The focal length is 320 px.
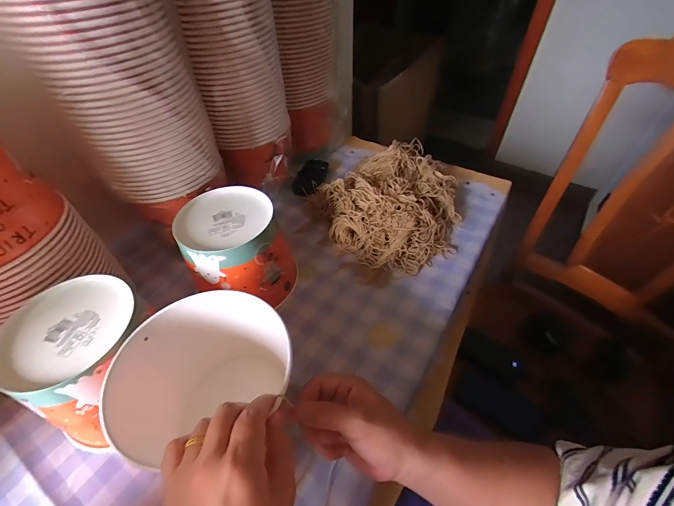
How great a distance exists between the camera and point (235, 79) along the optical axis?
0.467 metres

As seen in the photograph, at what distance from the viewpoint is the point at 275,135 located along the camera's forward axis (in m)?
0.556

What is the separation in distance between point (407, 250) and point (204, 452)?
395 mm

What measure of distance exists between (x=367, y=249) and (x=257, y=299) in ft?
0.812

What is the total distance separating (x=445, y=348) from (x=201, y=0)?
598 millimetres

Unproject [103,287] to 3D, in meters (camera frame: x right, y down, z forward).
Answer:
(-0.262, 0.039, 0.360)

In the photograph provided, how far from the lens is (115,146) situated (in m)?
0.386

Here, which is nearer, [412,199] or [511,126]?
[412,199]

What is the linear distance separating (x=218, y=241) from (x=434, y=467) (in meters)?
0.336

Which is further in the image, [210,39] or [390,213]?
[390,213]

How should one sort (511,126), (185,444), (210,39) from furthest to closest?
(511,126) > (210,39) > (185,444)

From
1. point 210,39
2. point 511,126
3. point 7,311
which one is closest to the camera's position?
point 7,311

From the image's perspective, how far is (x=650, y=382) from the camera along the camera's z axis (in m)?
0.763

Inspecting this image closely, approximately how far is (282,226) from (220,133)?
0.195m

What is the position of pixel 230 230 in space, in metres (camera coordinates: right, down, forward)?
(-0.141, -0.029, 0.425)

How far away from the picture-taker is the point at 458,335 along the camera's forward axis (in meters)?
0.557

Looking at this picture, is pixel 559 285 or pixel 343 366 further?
pixel 559 285

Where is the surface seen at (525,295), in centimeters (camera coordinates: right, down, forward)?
(52.0, 11.7, 88.1)

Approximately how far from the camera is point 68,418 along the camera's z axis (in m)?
0.320

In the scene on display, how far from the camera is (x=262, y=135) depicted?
0.545 meters

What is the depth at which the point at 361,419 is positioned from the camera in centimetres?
26.7

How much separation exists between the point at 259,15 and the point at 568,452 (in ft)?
2.120

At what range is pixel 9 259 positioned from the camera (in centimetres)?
33.6
